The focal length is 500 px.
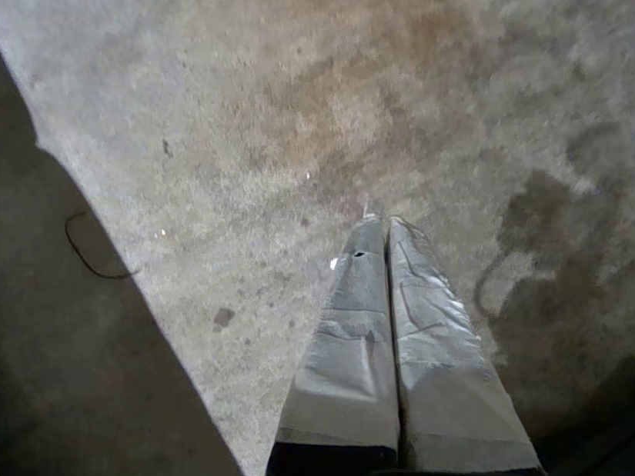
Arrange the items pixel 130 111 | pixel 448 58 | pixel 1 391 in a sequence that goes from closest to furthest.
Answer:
pixel 448 58 → pixel 130 111 → pixel 1 391

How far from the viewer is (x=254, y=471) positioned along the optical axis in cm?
54.8

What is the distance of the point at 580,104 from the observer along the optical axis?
0.487m

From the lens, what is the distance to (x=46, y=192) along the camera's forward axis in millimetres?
542

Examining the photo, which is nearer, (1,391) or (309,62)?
(309,62)

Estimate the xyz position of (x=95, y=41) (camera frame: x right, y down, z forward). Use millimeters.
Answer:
(-228, -202, 526)

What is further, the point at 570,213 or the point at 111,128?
the point at 111,128

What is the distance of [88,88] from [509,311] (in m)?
0.497

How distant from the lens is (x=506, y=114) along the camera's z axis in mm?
494

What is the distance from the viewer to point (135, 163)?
0.532 meters

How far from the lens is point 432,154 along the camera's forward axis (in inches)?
19.84

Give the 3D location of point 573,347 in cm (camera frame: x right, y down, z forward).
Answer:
(27.1, 11.5, 50.7)

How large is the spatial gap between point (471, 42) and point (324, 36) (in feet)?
0.479

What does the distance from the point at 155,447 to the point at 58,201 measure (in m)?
0.291

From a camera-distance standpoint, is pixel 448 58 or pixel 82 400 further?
pixel 82 400

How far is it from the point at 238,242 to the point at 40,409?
11.84 inches

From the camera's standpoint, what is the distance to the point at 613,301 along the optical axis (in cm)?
50.0

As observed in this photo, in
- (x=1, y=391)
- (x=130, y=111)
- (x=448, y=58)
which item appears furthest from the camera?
(x=1, y=391)

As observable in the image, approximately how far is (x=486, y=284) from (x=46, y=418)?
1.673 ft

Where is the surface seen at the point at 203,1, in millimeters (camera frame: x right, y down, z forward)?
(-114, -238, 513)

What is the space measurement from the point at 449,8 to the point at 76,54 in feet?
1.254

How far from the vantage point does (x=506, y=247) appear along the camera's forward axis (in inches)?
19.86

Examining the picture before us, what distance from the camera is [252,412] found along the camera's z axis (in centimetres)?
54.2
